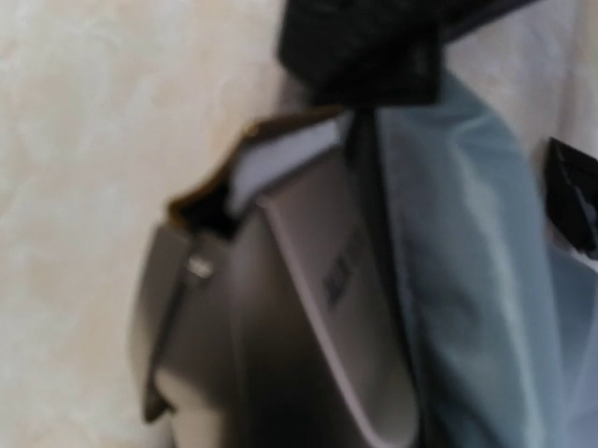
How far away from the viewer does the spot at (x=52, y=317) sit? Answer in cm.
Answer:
The depth is 10.5cm.
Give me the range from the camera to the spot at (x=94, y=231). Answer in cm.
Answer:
Looks like 11.0cm.
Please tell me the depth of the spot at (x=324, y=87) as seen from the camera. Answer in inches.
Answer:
I'd estimate 3.6in.
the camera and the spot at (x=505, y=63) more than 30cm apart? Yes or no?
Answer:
No
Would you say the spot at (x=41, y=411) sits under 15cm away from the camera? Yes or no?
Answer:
Yes
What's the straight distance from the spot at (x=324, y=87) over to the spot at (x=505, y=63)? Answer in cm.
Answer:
Best guess: 12.3cm.
